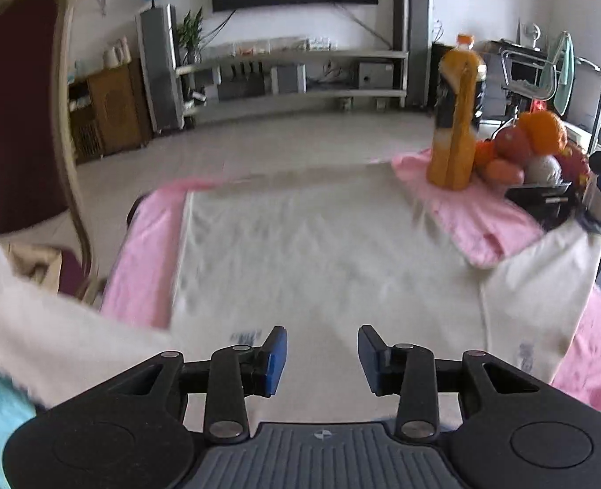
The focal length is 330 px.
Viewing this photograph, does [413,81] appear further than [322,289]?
Yes

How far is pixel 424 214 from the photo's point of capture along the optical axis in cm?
50.5

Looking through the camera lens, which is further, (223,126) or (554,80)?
(223,126)

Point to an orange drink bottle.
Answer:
(456,121)

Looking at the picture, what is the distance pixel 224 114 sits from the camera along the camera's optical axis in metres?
2.288

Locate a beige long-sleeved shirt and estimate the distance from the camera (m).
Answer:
(321,263), 0.426 m

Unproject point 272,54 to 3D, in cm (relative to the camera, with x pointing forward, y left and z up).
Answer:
(198.2, 21.2, 130.3)

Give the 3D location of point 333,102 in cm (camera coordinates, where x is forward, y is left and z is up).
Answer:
(236.5, -23.9, 110.2)

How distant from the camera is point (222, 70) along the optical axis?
2.097 metres

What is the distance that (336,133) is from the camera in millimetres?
1972

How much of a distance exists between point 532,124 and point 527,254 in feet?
1.029

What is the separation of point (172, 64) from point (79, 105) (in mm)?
739

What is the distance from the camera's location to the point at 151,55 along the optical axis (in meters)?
1.833

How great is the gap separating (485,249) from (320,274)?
0.253m

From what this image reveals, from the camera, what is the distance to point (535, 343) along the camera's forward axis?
29.2 cm

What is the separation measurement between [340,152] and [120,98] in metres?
1.539

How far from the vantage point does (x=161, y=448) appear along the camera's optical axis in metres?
0.051

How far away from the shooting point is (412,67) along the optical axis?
2.140 metres

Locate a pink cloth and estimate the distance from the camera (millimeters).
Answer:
(145, 254), 473 millimeters

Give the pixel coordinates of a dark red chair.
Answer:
(13,121)
